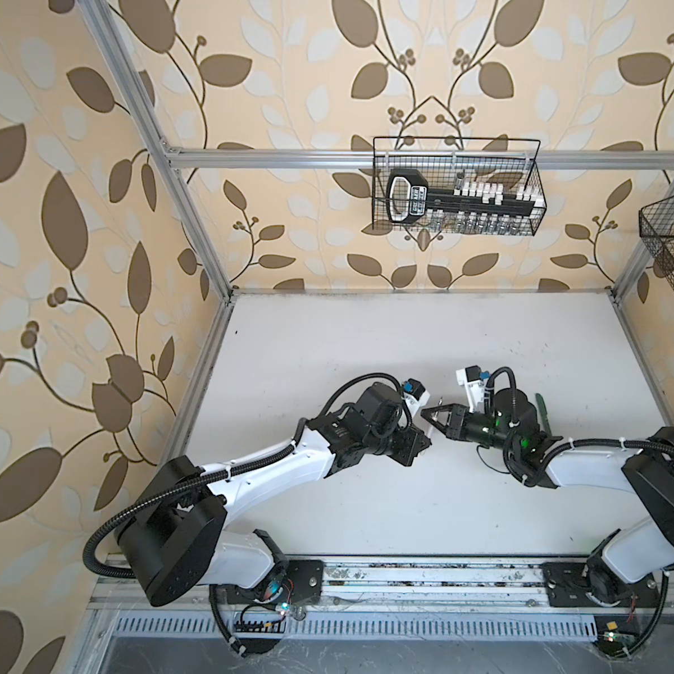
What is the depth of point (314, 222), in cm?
107.7
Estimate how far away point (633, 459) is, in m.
0.503
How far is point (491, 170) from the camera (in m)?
0.941
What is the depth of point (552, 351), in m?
1.094
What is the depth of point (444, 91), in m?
0.840
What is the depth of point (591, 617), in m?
0.722
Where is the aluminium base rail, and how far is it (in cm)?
(365, 599), 73.8 cm
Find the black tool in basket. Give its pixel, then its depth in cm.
(409, 200), 85.4 cm
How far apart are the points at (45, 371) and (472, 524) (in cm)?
78.4
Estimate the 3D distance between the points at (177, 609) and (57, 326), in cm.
52.7
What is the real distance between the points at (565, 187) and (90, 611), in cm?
129.9
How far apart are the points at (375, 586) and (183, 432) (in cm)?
56.8
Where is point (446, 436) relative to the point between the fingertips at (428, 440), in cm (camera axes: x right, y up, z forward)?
2.9, 2.4, -6.0
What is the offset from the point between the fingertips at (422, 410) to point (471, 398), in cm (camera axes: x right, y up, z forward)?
9.0, 3.4, -5.6
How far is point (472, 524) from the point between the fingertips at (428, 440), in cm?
18.7
